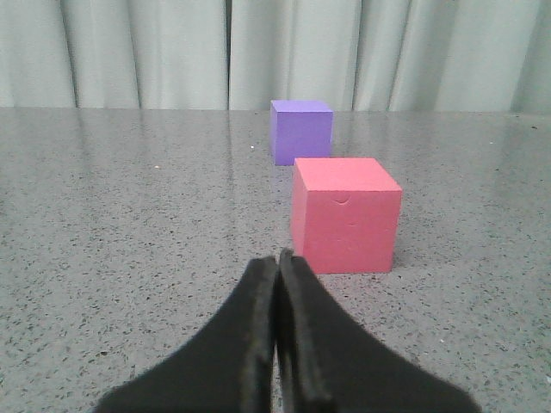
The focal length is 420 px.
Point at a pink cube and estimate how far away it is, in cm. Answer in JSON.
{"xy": [347, 200], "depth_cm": 25.4}
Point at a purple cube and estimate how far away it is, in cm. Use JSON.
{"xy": [301, 125], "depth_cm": 44.6}
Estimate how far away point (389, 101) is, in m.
0.741
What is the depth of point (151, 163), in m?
0.460
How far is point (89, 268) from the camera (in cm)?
27.6
